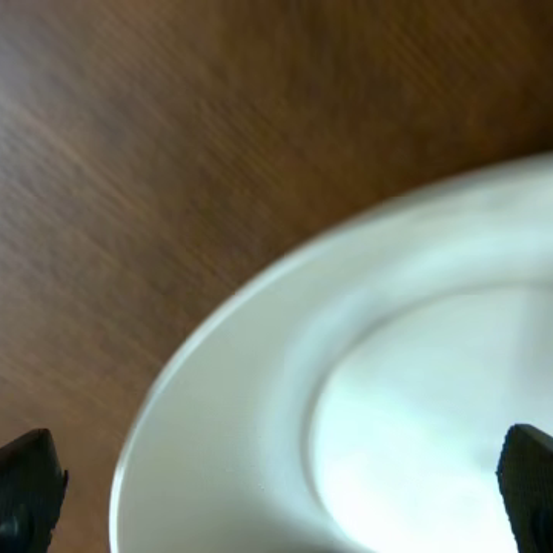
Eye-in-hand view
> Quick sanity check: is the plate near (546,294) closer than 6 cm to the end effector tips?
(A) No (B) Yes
A
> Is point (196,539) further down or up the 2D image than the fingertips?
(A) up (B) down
B
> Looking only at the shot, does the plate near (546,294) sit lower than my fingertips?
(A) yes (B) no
B
